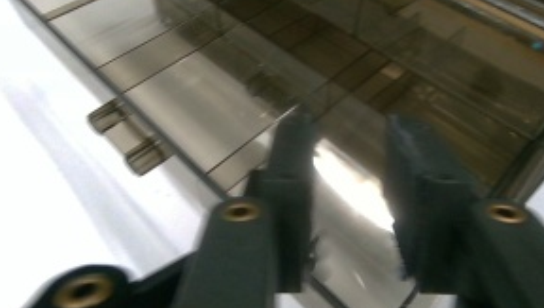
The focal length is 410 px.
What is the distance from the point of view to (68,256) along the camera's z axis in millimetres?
174

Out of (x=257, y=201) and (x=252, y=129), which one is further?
(x=252, y=129)

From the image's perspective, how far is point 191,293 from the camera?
5.4cm

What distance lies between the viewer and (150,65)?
0.805 feet

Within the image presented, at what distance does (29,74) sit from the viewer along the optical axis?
242 mm

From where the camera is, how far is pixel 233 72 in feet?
0.757

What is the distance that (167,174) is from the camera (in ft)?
0.654

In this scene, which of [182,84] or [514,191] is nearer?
[514,191]

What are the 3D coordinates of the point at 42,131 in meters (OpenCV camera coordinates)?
(-0.113, -0.012, 0.216)

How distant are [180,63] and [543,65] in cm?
19.4

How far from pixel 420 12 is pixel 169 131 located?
0.458 ft

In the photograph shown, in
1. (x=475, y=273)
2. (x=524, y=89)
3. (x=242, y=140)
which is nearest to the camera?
(x=475, y=273)

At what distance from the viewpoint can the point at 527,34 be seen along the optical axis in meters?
0.102

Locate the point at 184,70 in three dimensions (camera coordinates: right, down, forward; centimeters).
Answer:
(-5.0, -4.9, 24.4)

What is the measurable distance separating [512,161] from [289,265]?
87 millimetres

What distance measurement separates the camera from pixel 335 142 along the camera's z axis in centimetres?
19.6

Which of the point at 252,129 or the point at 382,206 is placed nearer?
the point at 382,206

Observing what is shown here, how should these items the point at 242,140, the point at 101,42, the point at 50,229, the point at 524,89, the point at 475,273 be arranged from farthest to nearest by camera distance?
the point at 101,42 > the point at 242,140 > the point at 50,229 > the point at 524,89 > the point at 475,273

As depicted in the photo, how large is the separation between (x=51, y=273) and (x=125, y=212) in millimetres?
34

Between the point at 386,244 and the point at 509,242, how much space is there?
0.119 metres

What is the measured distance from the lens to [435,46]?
0.125 metres

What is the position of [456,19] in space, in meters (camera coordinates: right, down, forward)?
(0.055, -0.040, 0.115)

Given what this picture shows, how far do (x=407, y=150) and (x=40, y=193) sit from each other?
17.0 centimetres
